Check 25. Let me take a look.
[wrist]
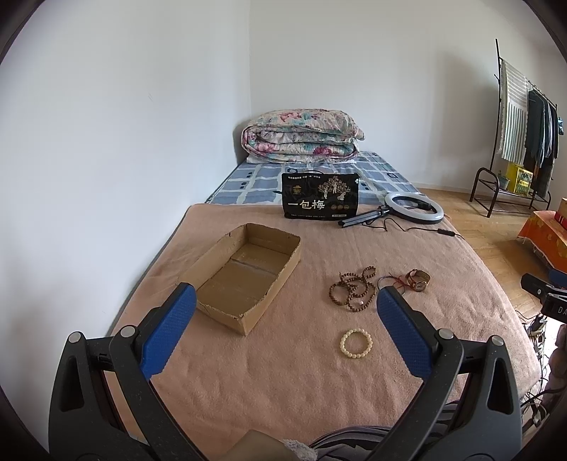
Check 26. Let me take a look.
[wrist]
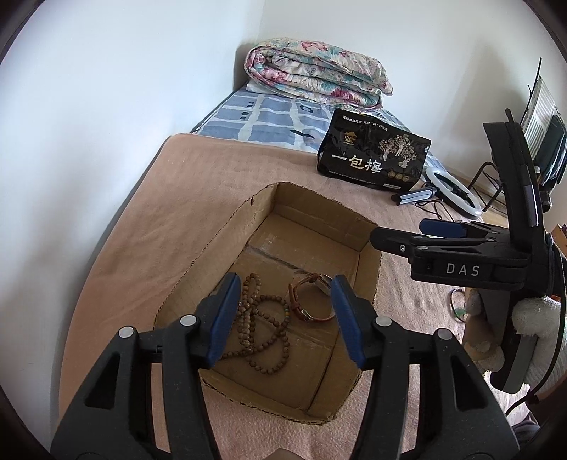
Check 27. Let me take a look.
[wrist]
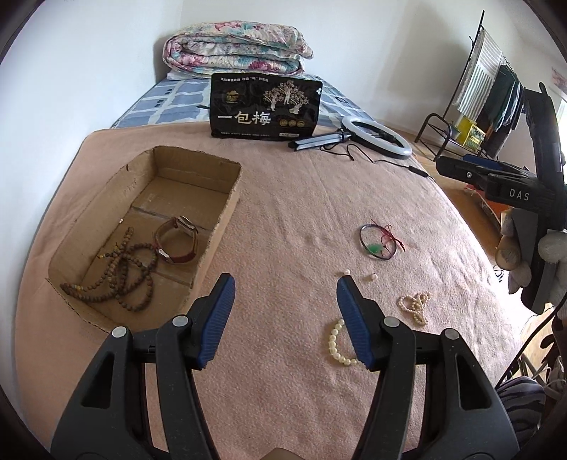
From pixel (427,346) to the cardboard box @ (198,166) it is 13.3 inches.
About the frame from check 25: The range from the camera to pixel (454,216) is 52.7 inches.
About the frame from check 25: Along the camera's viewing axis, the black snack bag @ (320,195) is 26.1 inches out.
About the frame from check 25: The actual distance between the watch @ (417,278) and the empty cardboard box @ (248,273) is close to 16.2 inches.
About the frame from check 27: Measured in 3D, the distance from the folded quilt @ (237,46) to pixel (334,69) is 35.5 inches.
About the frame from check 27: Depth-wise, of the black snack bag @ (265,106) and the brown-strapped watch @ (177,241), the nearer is the brown-strapped watch.
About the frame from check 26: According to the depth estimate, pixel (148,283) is 8.8 inches from the camera.
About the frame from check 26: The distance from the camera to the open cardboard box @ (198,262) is 7.8 inches.
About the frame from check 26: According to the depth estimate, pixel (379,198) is 17.6 inches from the camera.
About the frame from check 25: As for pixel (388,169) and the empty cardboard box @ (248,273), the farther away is pixel (388,169).
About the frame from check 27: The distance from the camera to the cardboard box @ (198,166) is 12.2 inches.
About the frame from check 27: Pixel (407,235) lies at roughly 14.0 inches from the camera.
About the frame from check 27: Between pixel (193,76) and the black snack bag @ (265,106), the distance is 29.0 inches.
